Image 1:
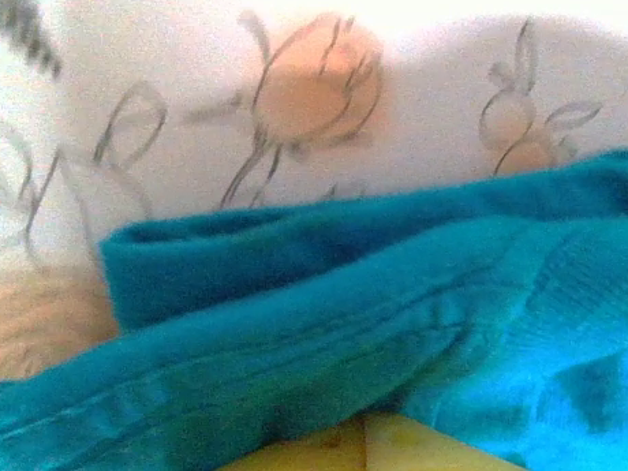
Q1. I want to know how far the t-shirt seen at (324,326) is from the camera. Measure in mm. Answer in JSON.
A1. {"estimate_mm": 72}

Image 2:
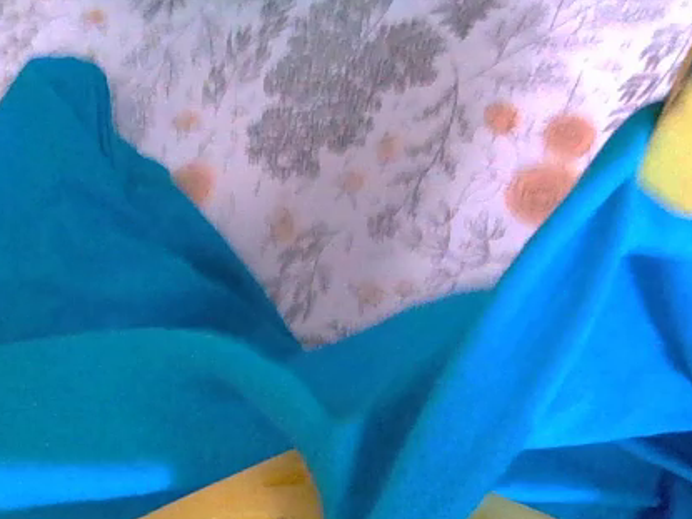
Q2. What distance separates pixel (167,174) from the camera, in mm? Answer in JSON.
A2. {"estimate_mm": 378}

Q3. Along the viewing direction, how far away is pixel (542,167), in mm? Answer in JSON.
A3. {"estimate_mm": 354}

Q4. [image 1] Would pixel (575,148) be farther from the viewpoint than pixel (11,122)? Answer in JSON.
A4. {"estimate": true}

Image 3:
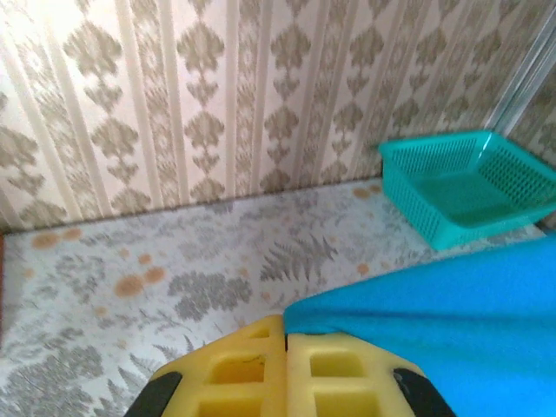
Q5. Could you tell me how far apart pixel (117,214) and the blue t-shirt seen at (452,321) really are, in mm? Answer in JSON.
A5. {"estimate_mm": 638}

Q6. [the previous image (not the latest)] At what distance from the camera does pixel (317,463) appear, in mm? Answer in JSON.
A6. {"estimate_mm": 84}

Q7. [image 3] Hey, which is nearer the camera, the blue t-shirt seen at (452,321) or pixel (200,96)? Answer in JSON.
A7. {"estimate": "blue t-shirt seen at (452,321)"}

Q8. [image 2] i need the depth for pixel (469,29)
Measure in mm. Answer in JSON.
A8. {"estimate_mm": 402}

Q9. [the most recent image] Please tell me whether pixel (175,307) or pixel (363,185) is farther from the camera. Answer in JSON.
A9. {"estimate": "pixel (363,185)"}

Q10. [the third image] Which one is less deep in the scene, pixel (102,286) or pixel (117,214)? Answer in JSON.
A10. {"estimate": "pixel (102,286)"}

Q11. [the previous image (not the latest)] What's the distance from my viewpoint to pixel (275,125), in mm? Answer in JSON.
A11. {"estimate_mm": 392}

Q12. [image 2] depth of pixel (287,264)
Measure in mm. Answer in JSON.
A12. {"estimate_mm": 351}

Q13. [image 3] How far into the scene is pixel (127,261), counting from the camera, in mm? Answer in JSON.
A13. {"estimate_mm": 555}

